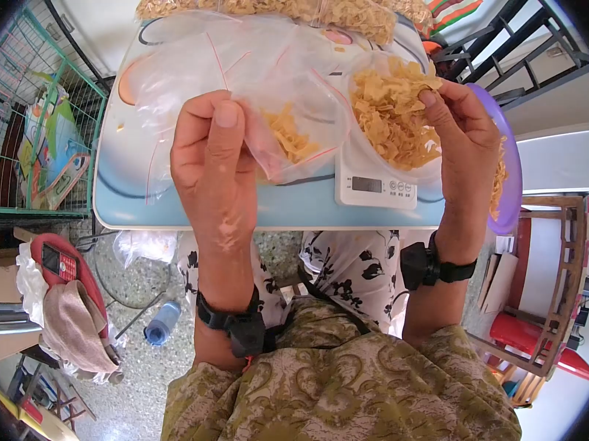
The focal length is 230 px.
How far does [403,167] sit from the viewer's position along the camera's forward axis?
0.248m

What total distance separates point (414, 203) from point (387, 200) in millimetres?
55

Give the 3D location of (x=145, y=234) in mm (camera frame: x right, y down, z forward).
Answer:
(-424, 39, 544)

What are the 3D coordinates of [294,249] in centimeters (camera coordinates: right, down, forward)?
(-0.1, 10.7, 82.4)

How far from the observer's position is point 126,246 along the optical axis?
19.65 inches

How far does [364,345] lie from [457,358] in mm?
125

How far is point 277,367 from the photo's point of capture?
210 millimetres

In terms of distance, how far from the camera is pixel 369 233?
15.00 inches

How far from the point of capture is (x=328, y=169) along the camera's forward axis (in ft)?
0.941

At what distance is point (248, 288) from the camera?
0.747 ft

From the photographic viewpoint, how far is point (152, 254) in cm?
59.6

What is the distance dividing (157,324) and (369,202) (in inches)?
25.24

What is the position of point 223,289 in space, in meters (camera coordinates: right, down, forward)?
(-0.067, 0.066, 0.199)

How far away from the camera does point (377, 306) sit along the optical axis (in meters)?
0.399

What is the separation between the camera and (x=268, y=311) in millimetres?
325
